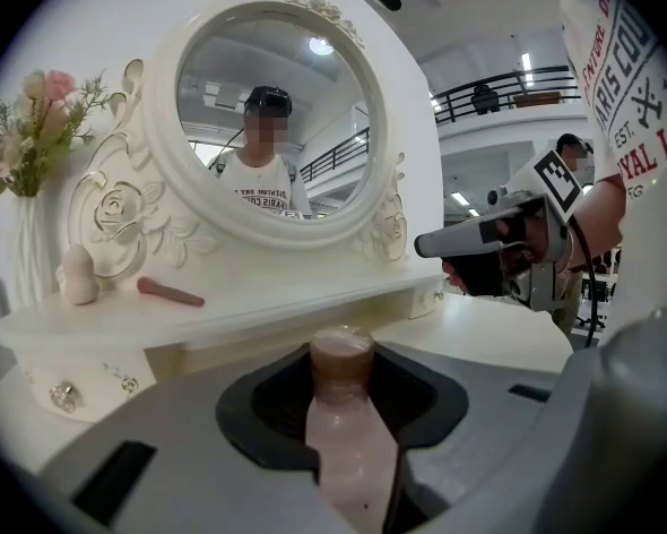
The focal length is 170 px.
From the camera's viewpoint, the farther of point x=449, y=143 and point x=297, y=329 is point x=449, y=143.
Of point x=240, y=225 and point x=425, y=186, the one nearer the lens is point x=240, y=225.
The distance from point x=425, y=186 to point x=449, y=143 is 106.2 in.
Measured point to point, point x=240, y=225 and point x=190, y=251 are 2.9 in apart.
